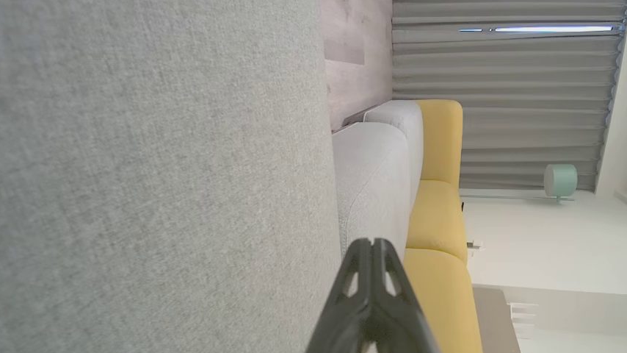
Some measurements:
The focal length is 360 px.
**pixel column 553, row 50 vs pixel column 408, row 123, which is further away**
pixel column 553, row 50

**If I'm looking through this camera, how far away is pixel column 415, row 159?**
~2.00 meters

**Compare the depth of pixel column 528, row 58 and pixel column 528, row 221. Which is farther?**
pixel column 528, row 58

**Between pixel column 606, row 172 and pixel column 437, row 267, which is at greater depth?**
pixel column 606, row 172

**How far is pixel column 437, row 267 away from pixel column 606, row 172?**
~2.72 meters

